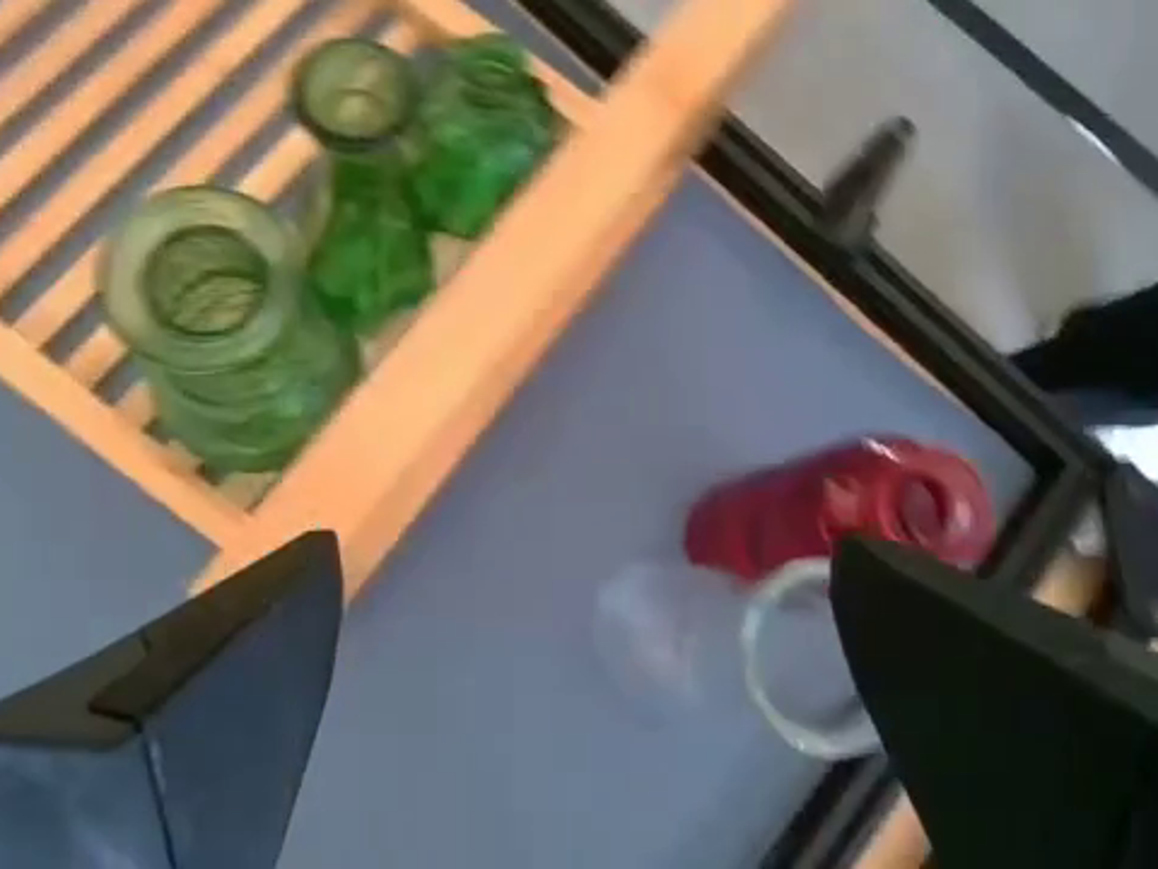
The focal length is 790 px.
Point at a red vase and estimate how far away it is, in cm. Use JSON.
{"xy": [886, 486], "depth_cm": 21.7}
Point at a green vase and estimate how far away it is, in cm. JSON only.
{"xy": [490, 121], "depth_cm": 30.4}
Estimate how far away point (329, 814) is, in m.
0.297
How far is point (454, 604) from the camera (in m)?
0.320
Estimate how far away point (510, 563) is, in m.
0.326
